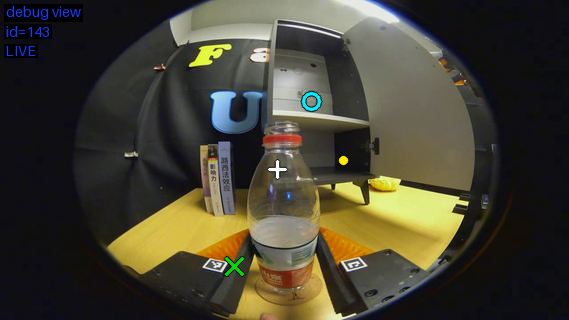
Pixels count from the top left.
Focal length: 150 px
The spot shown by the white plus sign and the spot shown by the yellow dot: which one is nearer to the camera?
spot shown by the white plus sign
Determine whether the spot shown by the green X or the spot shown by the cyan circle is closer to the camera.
spot shown by the green X
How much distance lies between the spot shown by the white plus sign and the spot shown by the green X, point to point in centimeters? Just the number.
8.8
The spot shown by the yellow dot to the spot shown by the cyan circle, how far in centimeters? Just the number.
36.8
